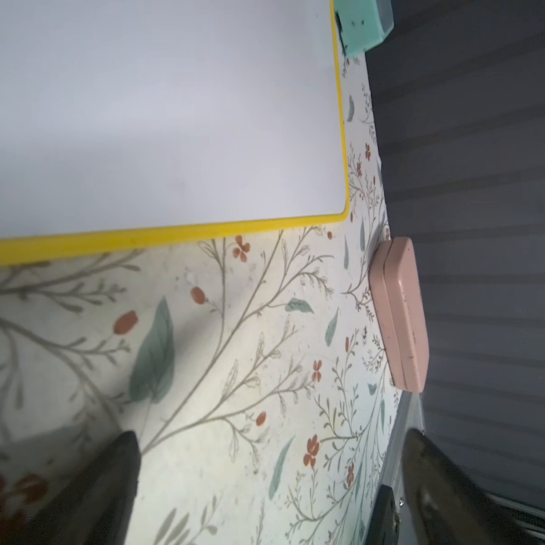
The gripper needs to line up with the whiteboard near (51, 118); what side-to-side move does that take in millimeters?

58 to the left

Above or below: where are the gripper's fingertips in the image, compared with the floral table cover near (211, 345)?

below

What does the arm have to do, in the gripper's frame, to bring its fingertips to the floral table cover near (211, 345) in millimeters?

23 to the left, then 5 up, then 38 forward

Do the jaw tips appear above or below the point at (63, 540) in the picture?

above

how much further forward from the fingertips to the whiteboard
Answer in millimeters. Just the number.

28

